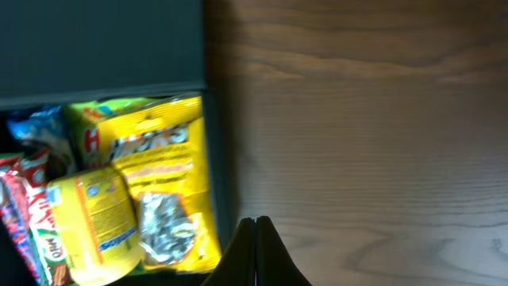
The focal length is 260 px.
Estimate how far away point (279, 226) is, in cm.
29.3
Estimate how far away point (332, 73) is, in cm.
26.2
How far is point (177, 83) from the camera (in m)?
0.18
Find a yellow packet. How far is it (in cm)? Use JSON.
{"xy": [155, 135], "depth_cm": 21.5}
